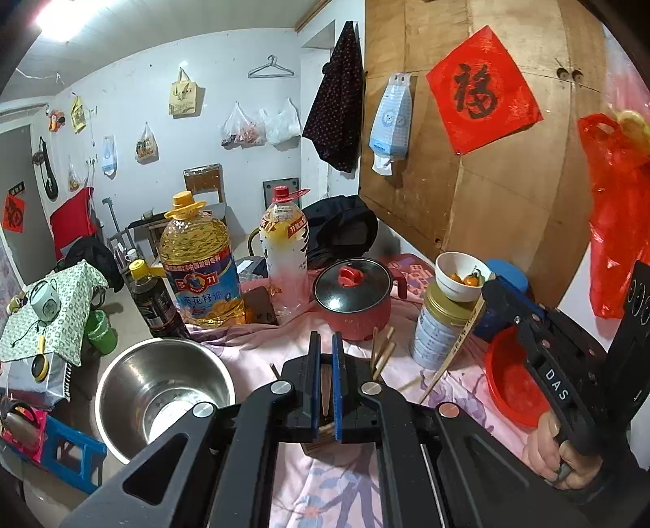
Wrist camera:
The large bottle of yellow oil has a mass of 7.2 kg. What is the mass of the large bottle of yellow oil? The large bottle of yellow oil has a mass of 7.2 kg.
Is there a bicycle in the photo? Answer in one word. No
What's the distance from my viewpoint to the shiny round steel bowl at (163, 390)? About 400 millimetres.
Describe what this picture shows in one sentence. A black gripper reaches over a cluttered table holding a steel bowl, a red pot, bottles and a small white bowl, in a room with bags hanging on the walls.
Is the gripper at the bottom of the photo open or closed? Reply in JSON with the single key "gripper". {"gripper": "open"}
